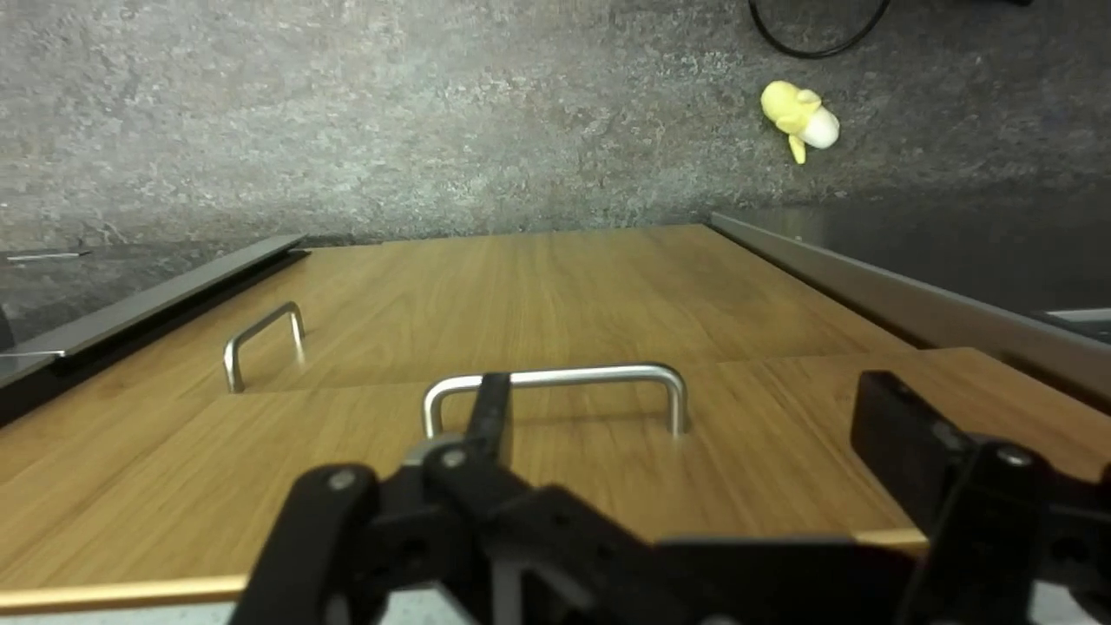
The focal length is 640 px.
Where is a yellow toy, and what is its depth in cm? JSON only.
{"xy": [796, 111], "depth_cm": 88.3}
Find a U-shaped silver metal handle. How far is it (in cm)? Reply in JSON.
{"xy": [642, 371], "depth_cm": 25.0}
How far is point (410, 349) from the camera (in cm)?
44.2
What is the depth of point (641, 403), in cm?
29.0
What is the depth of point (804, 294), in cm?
50.8
